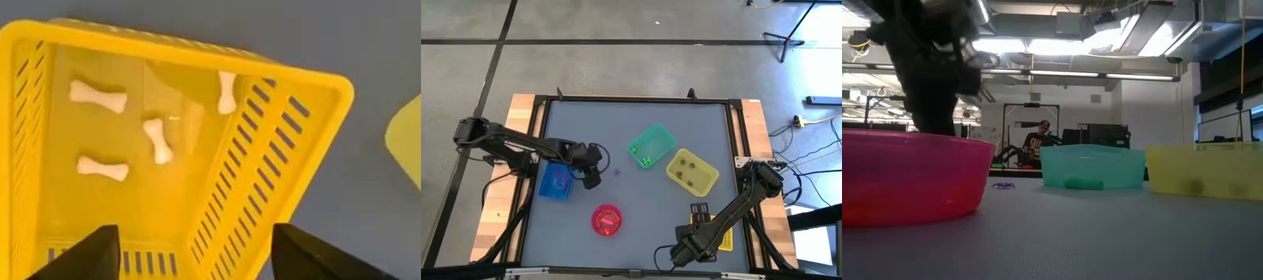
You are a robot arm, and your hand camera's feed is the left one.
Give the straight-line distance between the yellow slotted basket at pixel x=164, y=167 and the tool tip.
Estimated at 10.2 cm.
